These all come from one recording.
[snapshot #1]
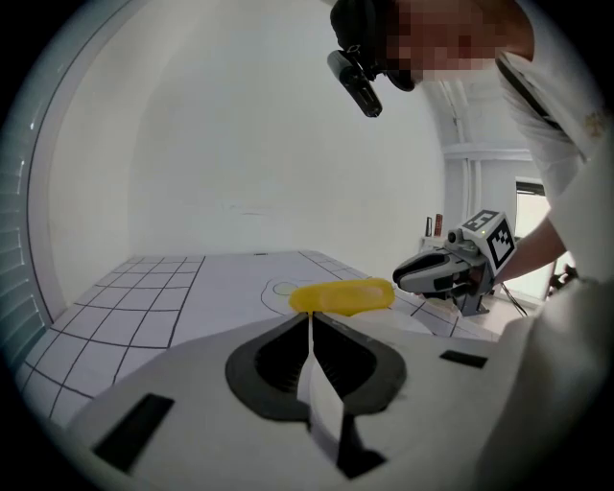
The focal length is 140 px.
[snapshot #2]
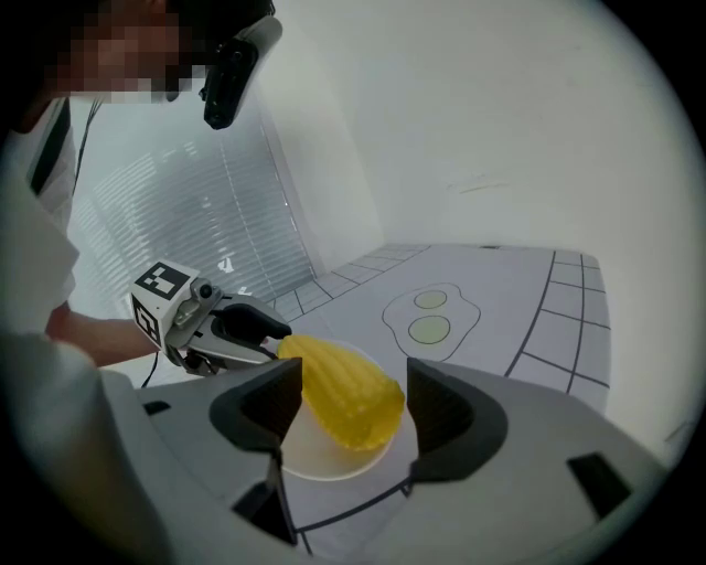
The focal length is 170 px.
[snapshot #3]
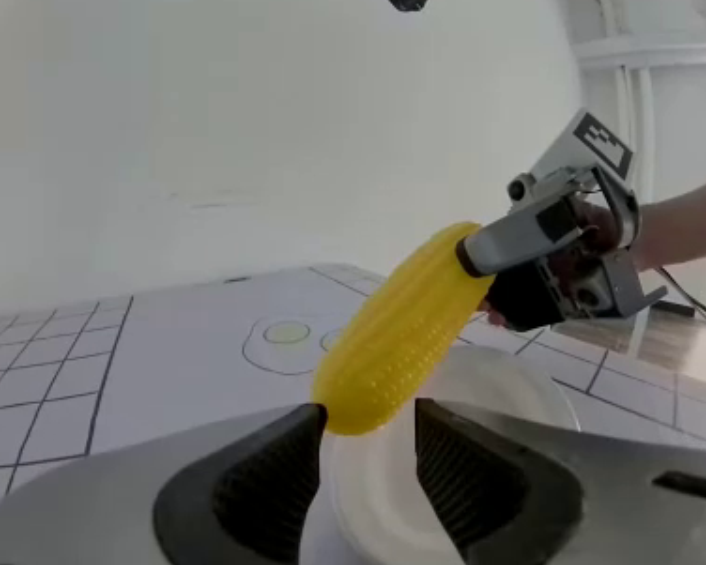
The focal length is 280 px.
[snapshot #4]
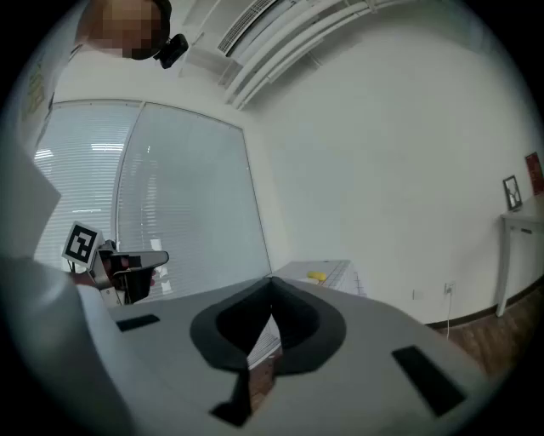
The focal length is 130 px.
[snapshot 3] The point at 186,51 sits 321 mm from the camera.
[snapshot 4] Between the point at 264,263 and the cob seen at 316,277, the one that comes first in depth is the cob seen at 316,277.
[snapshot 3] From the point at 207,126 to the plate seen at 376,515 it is 496 mm.
